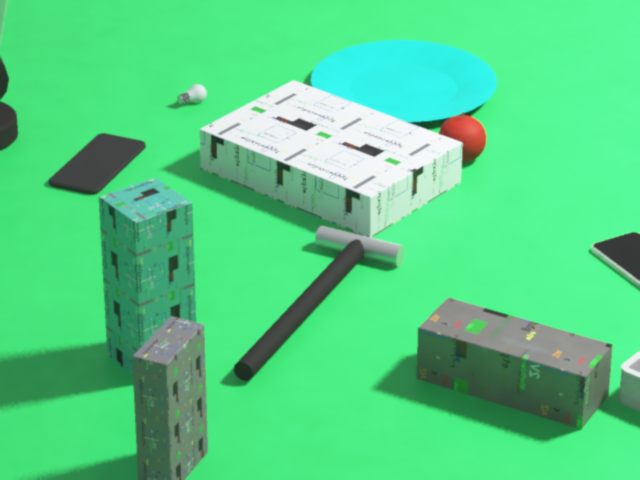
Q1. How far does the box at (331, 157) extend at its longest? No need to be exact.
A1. approximately 0.3m

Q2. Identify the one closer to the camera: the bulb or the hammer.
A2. the hammer

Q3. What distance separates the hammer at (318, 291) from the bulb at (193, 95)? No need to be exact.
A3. approximately 0.6m

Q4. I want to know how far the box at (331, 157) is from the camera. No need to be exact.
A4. approximately 2.9m

